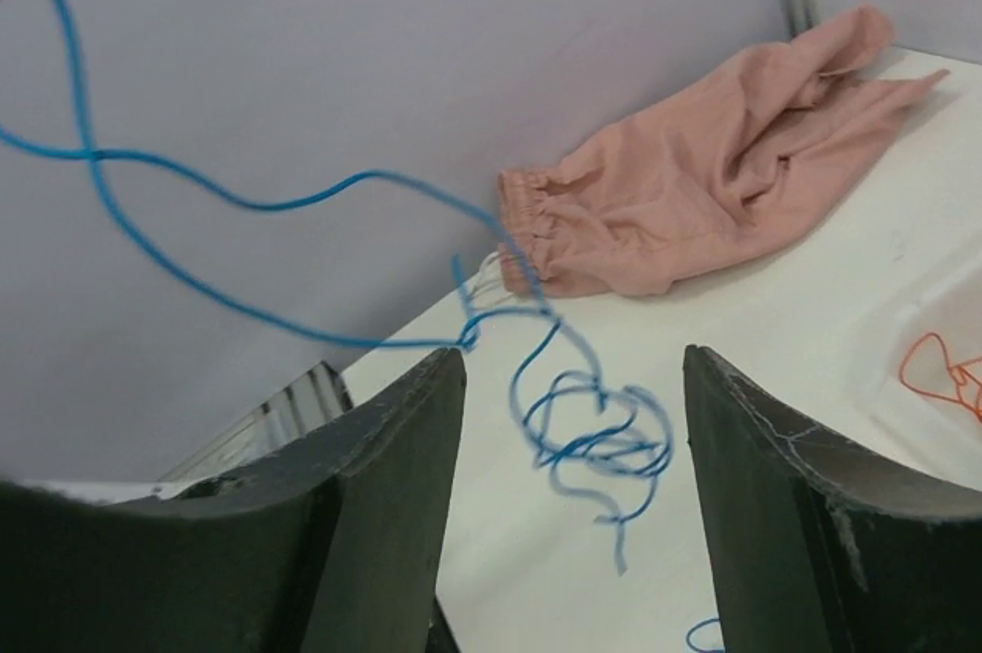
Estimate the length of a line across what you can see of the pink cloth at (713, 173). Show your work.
True size ≈ 40.6 cm
Endpoints: (532, 266), (895, 81)
Apparent size = √((895 − 532)² + (266 − 81)²) = 407 px
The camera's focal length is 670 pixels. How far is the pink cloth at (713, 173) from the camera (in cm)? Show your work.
Depth = focal length × true size / apparent size = 670 × 40.6 / 407 = 66.8 cm
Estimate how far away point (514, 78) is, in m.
0.72
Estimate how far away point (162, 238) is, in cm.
61.2
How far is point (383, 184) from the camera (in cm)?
69.5
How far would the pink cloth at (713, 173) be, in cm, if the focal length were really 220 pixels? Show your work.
Depth = focal length × true size / apparent size = 220 × 40.6 / 407 = 21.9 cm
